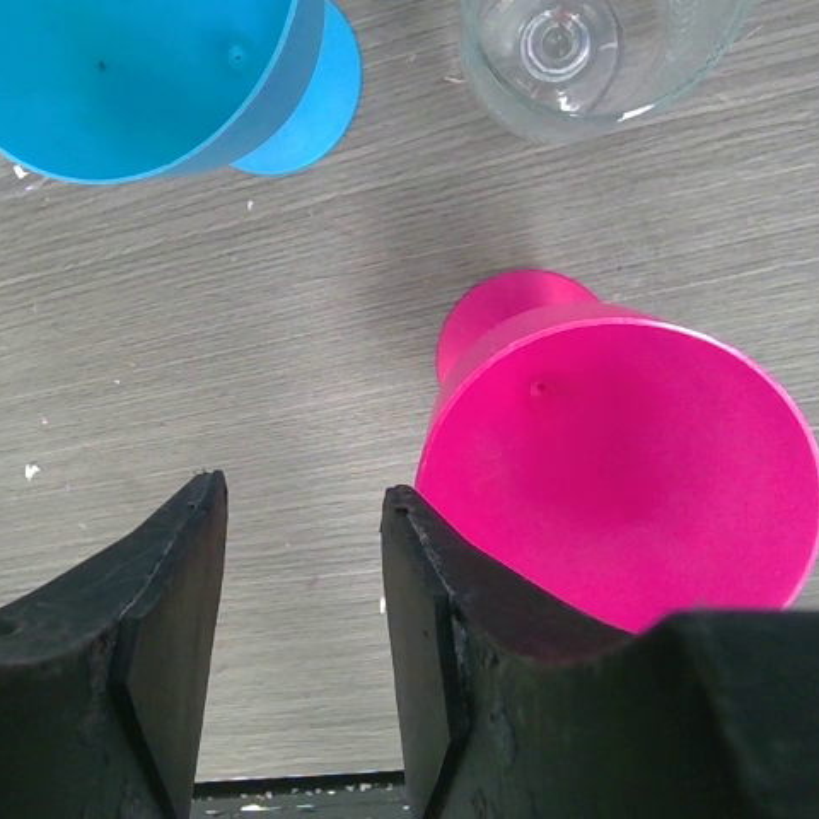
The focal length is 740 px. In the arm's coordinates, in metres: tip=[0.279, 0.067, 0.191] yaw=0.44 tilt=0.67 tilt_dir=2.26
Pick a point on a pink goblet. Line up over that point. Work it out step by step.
Pink goblet: at (628, 470)
Where the gripper would land: (387, 355)
Error right in the image ≈ 0.070 m
Error up in the image ≈ -0.001 m
Image right, in the arm's axes = (cos(yaw), sin(yaw)) = (cos(0.44), sin(0.44)) = (0.905, 0.426)
Image up, in the arm's axes = (-sin(yaw), cos(yaw)) = (-0.426, 0.905)
Move = error right * image right + error up * image up = 0.070 * (0.905, 0.426) + (-0.001) * (-0.426, 0.905) = (0.064, 0.029) m
Goal = tip + move = (0.279, 0.067) + (0.064, 0.029) = (0.343, 0.096) m
Length of the move = sqrt(0.064^2 + 0.029^2) = 0.070 m
Lined up before moving (within 0.02 m)? 0.070 >= 0.02, so no
